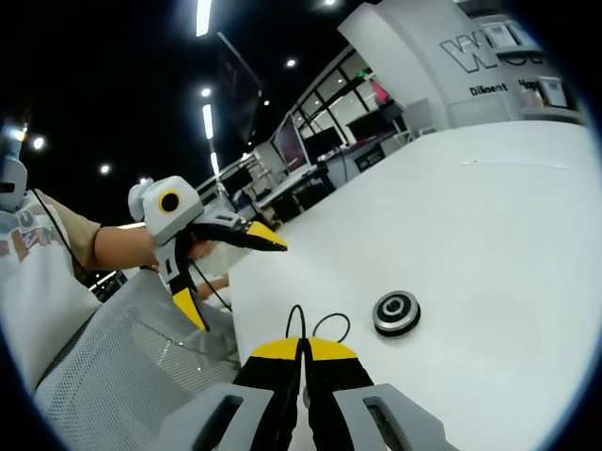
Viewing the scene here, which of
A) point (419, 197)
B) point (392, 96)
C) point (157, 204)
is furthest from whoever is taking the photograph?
point (392, 96)

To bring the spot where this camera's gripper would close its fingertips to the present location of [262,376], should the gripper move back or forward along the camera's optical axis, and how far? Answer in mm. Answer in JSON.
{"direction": "back", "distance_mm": 65}

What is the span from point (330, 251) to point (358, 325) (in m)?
0.173

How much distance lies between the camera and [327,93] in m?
2.890

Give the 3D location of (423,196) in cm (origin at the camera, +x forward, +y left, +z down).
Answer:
(31.7, -22.4, -7.6)

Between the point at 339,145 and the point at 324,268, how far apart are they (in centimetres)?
238.5

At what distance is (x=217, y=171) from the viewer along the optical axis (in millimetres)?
4204

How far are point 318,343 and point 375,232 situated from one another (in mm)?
254

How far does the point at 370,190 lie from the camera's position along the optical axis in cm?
50.1

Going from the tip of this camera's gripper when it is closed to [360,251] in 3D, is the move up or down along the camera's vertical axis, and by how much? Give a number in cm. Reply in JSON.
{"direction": "up", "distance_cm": 4.1}

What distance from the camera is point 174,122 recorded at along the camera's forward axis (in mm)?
2020

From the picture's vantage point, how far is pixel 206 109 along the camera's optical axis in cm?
195.8

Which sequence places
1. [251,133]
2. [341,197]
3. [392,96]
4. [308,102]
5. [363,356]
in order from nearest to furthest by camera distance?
[363,356]
[341,197]
[251,133]
[392,96]
[308,102]

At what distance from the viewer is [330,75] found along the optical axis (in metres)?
2.561

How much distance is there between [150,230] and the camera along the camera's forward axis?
0.178m

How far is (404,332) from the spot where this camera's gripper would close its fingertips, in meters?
0.081

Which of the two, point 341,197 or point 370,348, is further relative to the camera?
point 341,197

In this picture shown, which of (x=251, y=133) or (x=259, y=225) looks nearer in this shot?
(x=259, y=225)

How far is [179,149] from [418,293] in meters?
3.752

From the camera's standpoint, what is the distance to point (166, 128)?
2.001 metres

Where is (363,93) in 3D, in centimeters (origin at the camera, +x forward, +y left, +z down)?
(241.0, -93.9, -226.5)

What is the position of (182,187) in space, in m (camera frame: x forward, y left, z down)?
(0.197, 0.143, -0.059)

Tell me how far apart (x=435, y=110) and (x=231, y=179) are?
306.7cm

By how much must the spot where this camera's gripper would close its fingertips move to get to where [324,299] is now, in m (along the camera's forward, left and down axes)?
(0.117, -0.022, 0.016)

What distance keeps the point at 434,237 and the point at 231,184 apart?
326.7 centimetres

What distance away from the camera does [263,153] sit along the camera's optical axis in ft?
13.755

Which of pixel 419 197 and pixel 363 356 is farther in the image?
pixel 419 197
